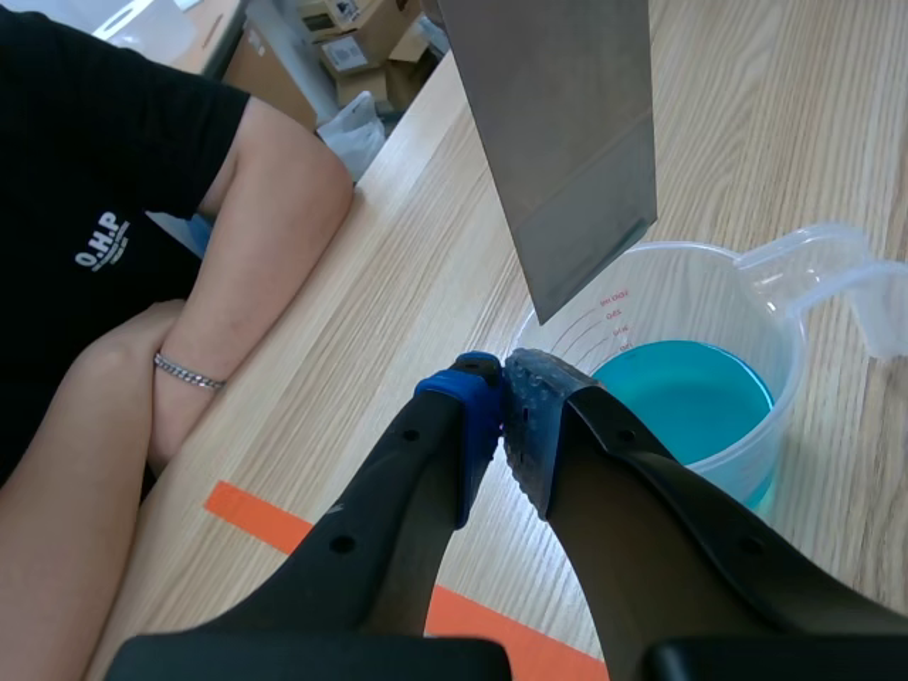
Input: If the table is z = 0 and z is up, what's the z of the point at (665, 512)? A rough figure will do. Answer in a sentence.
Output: It's 164 millimeters up.
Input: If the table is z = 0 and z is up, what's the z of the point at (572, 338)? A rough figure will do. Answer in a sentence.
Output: Its height is 62 millimeters.
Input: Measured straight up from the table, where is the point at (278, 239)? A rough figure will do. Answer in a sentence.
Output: Its height is 39 millimeters.
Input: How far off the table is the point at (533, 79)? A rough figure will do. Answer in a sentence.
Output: It's 190 millimeters up.
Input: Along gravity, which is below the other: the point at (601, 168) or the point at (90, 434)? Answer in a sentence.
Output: It's the point at (90, 434).
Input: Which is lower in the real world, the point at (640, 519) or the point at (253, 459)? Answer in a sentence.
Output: It's the point at (253, 459).
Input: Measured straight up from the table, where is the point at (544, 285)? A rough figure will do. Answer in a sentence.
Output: It's 147 millimeters up.
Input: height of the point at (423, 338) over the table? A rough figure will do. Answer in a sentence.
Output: Its height is 0 millimeters.
